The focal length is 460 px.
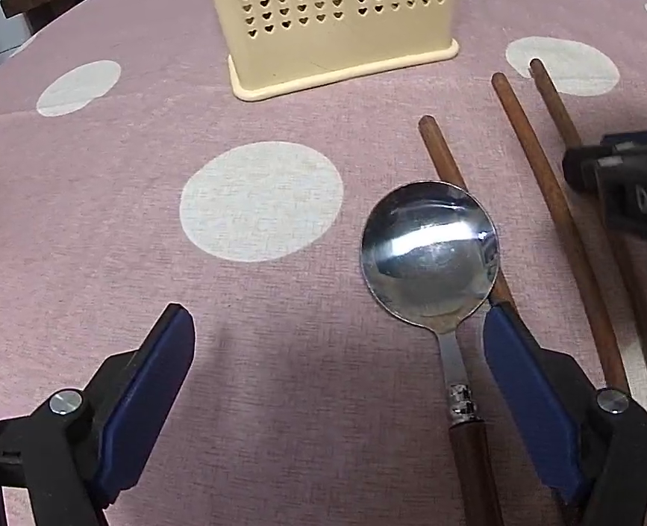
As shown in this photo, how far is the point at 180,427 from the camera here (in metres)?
0.135

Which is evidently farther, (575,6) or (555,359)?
(575,6)

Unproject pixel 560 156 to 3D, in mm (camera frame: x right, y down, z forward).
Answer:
(106, -44, 182)

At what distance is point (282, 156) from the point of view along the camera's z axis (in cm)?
20.2

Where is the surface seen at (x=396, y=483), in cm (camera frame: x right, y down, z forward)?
(2.0, 6.3, 11.9)

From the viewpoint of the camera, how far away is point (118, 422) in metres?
0.076

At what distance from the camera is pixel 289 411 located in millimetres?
136

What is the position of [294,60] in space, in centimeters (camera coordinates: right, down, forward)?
(-1.6, -10.4, 22.0)

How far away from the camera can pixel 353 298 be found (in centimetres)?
15.7

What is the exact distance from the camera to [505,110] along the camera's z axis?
0.203 meters

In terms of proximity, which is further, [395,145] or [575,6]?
[575,6]

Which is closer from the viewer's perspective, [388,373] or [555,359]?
[555,359]

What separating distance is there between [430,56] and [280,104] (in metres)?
0.089

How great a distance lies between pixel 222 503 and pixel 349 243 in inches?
3.97

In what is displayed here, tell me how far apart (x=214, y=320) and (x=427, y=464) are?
0.085 metres

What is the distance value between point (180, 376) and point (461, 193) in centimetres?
10.4

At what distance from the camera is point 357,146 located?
0.658ft

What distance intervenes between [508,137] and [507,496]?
15.2 centimetres

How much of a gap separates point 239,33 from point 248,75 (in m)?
0.025

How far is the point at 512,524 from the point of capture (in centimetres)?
10.6

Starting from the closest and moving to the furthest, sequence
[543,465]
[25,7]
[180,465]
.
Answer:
[543,465], [180,465], [25,7]

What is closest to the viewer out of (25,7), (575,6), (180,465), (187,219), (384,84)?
(180,465)

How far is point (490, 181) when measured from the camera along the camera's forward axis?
0.589ft
